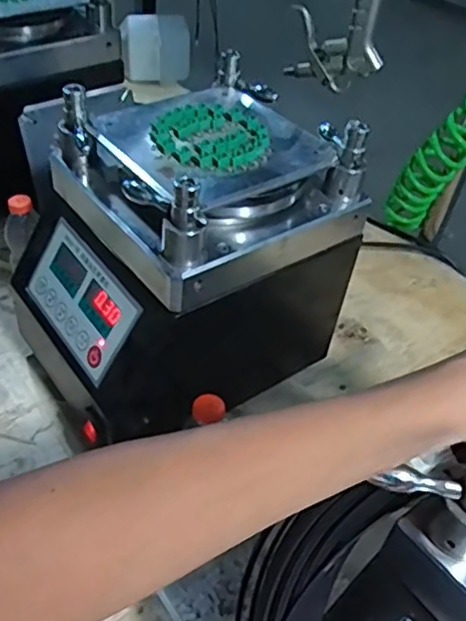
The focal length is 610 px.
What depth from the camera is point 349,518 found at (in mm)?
333

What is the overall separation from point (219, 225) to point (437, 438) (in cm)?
28.7

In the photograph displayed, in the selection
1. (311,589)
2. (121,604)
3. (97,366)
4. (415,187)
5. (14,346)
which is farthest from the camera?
(415,187)

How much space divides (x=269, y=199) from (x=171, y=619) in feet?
1.18

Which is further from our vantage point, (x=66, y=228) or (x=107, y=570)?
(x=66, y=228)

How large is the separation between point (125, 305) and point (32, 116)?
41.6 centimetres

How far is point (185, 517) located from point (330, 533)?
0.11m

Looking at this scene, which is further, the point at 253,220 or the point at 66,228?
the point at 66,228

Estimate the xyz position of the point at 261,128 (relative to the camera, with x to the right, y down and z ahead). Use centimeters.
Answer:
(2.5, -16.0, 55.0)

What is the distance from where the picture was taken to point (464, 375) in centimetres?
26.9

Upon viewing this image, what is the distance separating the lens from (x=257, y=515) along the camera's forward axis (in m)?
0.27

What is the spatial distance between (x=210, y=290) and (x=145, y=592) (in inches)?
10.46

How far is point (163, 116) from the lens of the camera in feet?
1.80

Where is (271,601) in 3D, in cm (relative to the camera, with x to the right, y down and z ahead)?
(2.2, 16.6, 34.6)

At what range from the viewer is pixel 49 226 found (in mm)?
598

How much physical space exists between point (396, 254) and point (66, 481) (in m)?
0.72

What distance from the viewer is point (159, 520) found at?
257mm

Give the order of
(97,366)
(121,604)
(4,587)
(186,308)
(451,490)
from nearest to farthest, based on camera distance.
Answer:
(4,587) < (121,604) < (451,490) < (186,308) < (97,366)

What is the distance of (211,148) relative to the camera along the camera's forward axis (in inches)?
20.37

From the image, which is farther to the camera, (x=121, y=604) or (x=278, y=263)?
(x=278, y=263)

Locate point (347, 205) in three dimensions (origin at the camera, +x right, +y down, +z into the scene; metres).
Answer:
(0.101, -0.093, 0.557)

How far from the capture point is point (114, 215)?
517 mm

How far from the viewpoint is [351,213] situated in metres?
0.56
